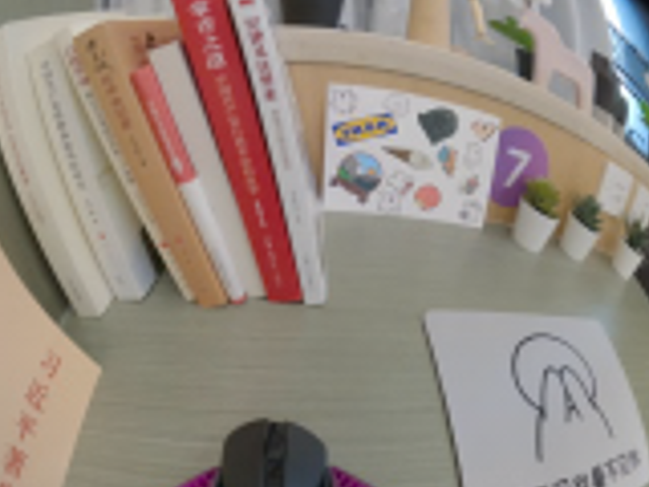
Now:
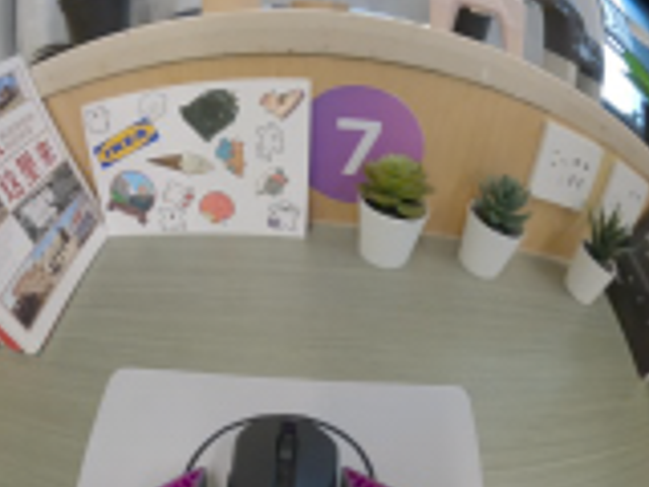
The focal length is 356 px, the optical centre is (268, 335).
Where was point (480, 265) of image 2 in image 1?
[575, 251]
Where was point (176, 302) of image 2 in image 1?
[432, 265]
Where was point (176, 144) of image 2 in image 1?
[409, 141]
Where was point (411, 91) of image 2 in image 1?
[547, 137]
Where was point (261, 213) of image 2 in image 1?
[457, 206]
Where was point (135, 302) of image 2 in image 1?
[398, 263]
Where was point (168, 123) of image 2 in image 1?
[407, 123]
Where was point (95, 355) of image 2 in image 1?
[392, 303]
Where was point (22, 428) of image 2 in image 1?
[348, 374]
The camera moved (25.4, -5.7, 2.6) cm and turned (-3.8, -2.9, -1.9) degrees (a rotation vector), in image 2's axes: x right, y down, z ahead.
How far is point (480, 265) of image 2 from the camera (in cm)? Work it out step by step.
Same point in image 1: (575, 251)
Lens distortion: too large to triangulate
Estimated depth ≈ 28.1 cm
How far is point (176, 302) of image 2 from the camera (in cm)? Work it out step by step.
Same point in image 1: (432, 265)
Lens distortion: too large to triangulate
Estimated depth ≈ 28.0 cm
